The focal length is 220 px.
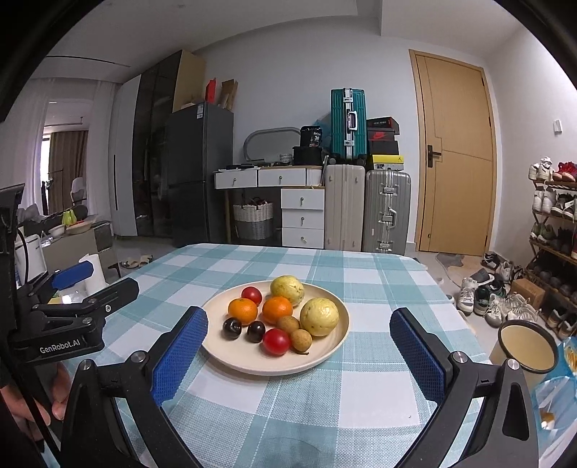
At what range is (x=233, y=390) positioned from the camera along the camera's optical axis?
19.7 cm

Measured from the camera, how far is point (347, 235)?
6.093 feet

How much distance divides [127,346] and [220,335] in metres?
0.163

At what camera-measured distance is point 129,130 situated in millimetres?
2131

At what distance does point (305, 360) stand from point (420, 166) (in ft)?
7.844

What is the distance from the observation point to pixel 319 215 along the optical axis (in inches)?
73.63

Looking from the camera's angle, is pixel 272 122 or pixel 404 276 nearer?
pixel 404 276

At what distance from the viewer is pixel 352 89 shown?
5.023ft

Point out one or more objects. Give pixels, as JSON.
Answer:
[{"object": "cream plate", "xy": [317, 352]}, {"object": "cup", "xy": [527, 347]}]

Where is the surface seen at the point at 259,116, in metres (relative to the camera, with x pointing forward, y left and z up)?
(2.156, 0.454, 1.515)

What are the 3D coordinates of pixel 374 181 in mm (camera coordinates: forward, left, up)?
(1640, -597, 545)

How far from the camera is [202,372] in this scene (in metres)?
0.216

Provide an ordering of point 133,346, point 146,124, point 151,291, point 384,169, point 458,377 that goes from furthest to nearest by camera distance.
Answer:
point 146,124, point 384,169, point 151,291, point 133,346, point 458,377

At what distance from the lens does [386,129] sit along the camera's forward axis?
166.4 cm

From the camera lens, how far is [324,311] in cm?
27.2

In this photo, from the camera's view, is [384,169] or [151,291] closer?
[151,291]

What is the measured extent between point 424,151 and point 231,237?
2.255 m

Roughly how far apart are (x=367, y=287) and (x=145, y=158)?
3.137 metres
